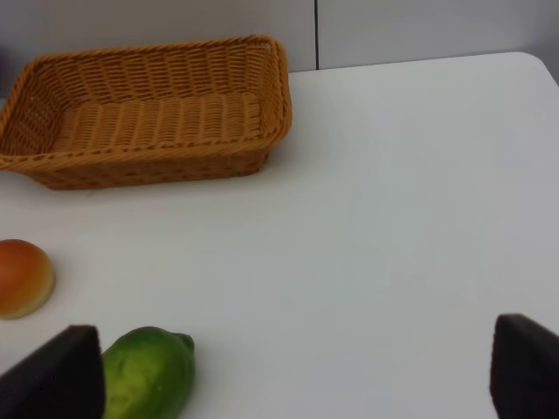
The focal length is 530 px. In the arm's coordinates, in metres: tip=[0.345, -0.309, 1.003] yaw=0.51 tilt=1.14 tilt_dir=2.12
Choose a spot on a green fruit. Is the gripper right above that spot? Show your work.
Green fruit: at (148, 374)
Spot straight below the gripper: below the picture
Gap right in the picture ~ -0.098 m
Gap up in the picture ~ 0.098 m
Picture right, in the arm's axes = (cos(yaw), sin(yaw)) = (cos(0.51), sin(0.51)) = (0.873, 0.488)
Picture up, in the arm's axes = (-sin(yaw), cos(yaw)) = (-0.488, 0.873)
Move = gap right * picture right + gap up * picture up = -0.098 * (0.873, 0.488) + 0.098 * (-0.488, 0.873) = (-0.133, 0.038) m
Goal = tip + move = (0.345, -0.309) + (-0.133, 0.038) = (0.212, -0.271) m
Distance to move = sqrt((-0.133)**2 + 0.038**2) = 0.138 m
Lined up (within 0.02 m)? 0.138 >= 0.02, so no
